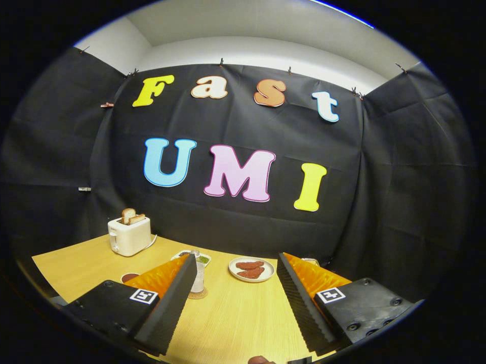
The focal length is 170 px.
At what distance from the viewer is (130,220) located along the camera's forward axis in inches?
22.70

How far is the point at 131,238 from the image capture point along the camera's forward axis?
1.784ft

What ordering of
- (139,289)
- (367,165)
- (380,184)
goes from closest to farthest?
(139,289), (380,184), (367,165)

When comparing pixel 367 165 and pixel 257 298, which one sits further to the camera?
pixel 367 165

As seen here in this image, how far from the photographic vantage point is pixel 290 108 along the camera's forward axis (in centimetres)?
86.4

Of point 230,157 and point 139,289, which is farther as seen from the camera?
point 230,157

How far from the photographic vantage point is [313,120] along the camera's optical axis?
866 mm

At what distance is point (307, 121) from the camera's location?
865 millimetres

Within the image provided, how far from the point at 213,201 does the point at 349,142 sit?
0.92 metres

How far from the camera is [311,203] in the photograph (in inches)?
33.61

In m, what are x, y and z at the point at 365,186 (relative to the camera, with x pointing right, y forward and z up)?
(0.763, 0.820, -0.024)

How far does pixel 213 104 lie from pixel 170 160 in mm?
445

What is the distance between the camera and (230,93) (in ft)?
2.81

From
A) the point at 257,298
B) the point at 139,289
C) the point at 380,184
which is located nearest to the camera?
the point at 139,289

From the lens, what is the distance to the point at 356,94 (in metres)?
0.88

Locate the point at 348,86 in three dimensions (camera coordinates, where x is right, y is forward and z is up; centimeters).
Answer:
(85.4, 90.9, 89.9)

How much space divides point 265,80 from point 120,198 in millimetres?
1288

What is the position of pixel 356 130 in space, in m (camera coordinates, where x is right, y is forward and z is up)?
(0.767, 0.872, 0.406)

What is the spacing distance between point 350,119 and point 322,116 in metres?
0.23

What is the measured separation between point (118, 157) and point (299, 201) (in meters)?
1.16

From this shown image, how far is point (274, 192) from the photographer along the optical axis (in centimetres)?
84.9

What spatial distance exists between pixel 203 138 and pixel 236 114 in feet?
0.80

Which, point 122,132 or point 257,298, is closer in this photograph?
point 257,298
